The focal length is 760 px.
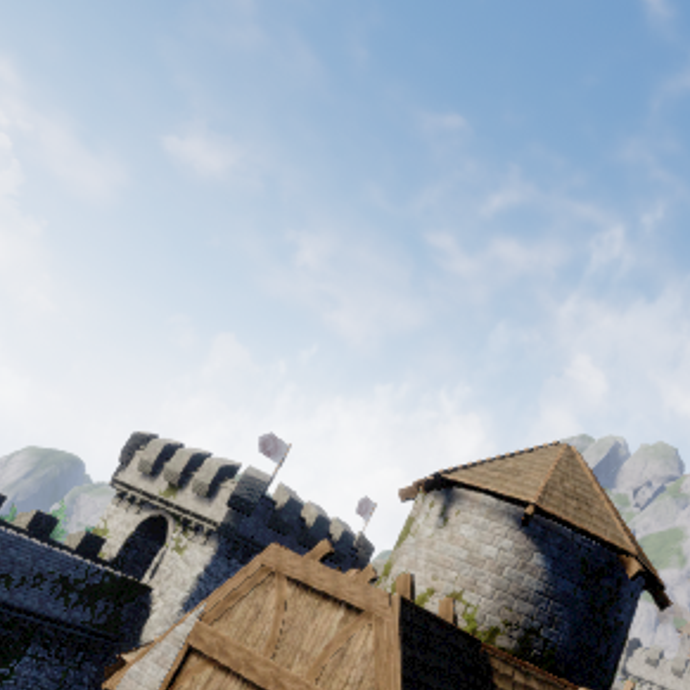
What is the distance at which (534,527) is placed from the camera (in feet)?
50.6

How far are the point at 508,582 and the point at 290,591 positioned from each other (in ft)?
14.4

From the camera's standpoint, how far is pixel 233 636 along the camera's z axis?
46.0 ft

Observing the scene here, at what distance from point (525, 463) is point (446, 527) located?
243cm

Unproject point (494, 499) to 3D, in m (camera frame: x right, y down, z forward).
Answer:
(3.33, 3.36, 16.00)

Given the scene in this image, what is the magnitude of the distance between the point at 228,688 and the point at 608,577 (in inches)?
296

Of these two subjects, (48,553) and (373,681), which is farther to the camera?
(48,553)

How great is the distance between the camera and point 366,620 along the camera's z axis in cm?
1253

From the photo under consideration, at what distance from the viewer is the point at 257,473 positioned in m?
41.8

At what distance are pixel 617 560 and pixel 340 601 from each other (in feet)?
20.5

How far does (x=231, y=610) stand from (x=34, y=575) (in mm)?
26391

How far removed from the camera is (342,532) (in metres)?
45.5

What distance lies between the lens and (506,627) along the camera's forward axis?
48.6 ft

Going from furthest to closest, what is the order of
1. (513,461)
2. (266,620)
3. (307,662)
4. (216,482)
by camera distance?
1. (216,482)
2. (513,461)
3. (266,620)
4. (307,662)

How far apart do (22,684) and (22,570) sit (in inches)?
217

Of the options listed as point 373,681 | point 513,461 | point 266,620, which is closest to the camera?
point 373,681

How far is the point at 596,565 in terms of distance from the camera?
50.1 ft

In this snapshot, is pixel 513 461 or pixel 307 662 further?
pixel 513 461

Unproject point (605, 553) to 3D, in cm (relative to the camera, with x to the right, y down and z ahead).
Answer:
(558, 448, 1540)

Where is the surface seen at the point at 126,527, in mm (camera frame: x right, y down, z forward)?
(-10989, 10040, 45716)

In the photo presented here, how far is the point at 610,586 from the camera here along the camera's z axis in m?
15.3

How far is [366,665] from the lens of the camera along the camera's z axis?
39.9ft
